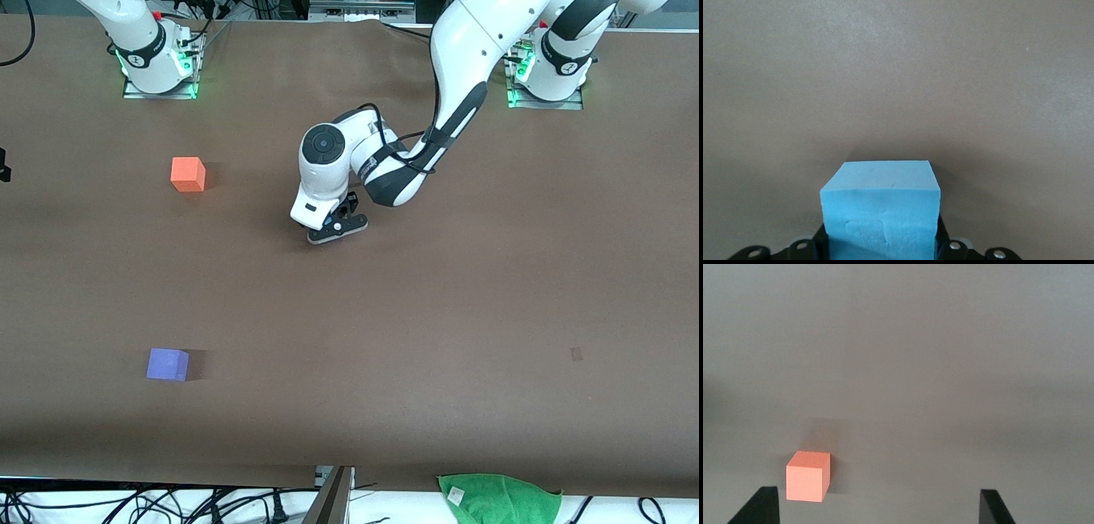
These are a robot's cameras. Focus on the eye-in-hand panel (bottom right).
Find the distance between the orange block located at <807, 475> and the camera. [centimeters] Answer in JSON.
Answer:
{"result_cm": 56.2}
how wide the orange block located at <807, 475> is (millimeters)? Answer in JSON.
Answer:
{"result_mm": 76}
